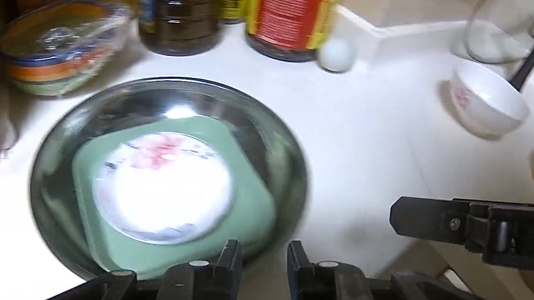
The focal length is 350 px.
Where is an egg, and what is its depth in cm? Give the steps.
Location: (337, 55)
Endpoints: (336, 37), (336, 73)
Size in pixels = 73 - 37 = 36 px
True size: about 4.6 cm
Distance = focal length * true size / size in pixels = 350 * 4.6 / 36 = 44.7 cm
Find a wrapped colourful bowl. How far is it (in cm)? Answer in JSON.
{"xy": [61, 51], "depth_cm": 27.1}
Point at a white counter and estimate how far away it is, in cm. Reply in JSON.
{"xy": [370, 156], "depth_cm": 34.6}
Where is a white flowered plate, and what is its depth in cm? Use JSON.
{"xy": [166, 194], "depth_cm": 26.1}
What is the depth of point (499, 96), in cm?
42.4
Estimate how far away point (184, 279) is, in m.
0.091
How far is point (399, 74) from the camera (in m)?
0.475
